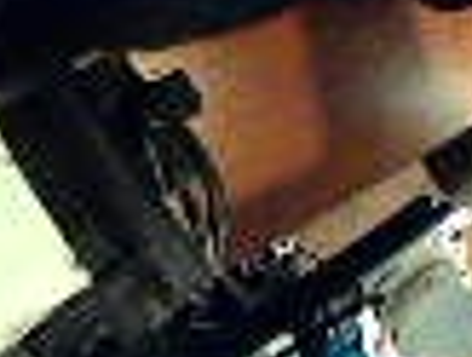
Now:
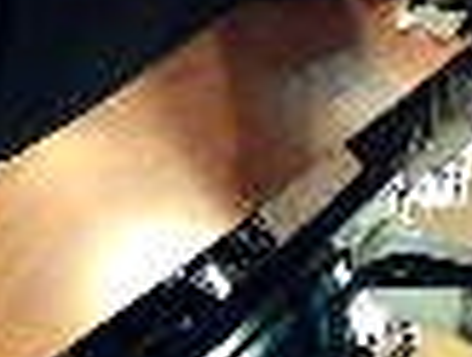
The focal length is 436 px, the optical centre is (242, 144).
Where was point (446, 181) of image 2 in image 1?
out of view
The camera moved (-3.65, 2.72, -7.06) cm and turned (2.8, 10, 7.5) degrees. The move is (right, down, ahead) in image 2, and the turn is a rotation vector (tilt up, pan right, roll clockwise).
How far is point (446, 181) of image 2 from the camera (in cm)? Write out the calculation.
In image 1: out of view, so can't triangulate
Depth ≈ 158.9 cm
